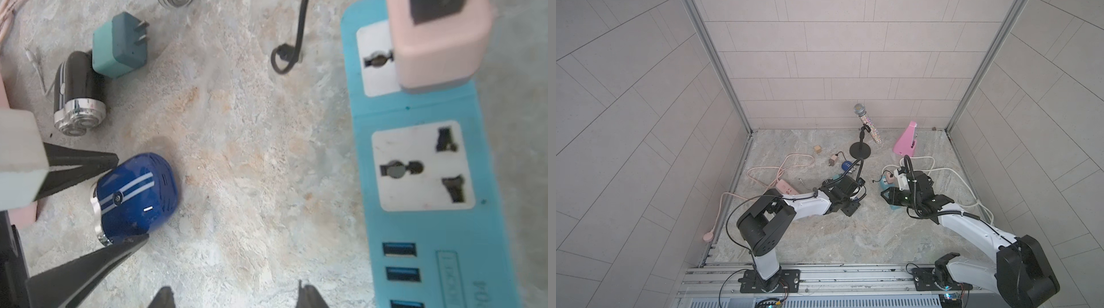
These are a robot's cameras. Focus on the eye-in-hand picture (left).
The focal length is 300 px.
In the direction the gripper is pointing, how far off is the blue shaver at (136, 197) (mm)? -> about 108 mm
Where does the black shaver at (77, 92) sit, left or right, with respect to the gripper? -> left
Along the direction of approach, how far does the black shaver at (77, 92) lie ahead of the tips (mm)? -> about 190 mm
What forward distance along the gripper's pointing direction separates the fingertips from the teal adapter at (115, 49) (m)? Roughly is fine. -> about 0.19 m
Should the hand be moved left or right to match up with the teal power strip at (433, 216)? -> right
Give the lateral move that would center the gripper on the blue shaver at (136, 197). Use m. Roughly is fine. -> 0.07 m left
